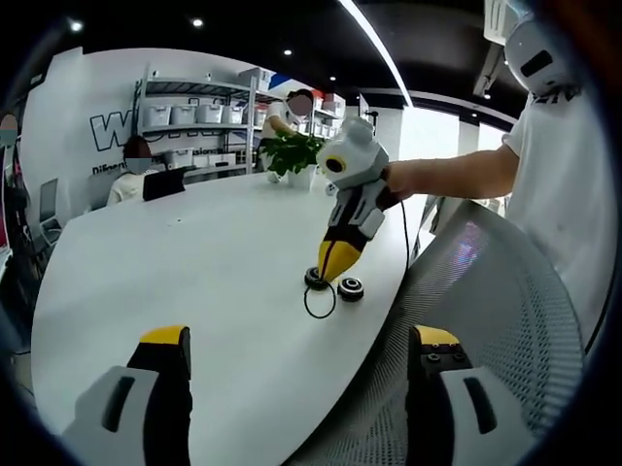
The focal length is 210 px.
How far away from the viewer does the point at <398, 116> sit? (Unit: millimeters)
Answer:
The z-distance from the camera to the point at <398, 116> is 4618 mm.
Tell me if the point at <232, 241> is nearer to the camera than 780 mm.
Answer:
Yes
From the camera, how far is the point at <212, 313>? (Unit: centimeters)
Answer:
Looking through the camera, the point at <212, 313> is about 25.0 cm away.
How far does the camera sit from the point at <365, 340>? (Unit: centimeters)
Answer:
The distance from the camera to the point at <365, 340> is 22.9 cm.
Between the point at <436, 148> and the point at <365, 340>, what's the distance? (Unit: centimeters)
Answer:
The estimated distance from the point at <365, 340> to the point at <436, 148> is 587.4 cm.
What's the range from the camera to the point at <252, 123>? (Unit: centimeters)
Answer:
The distance between the lens and the point at <252, 123> is 238.3 cm.
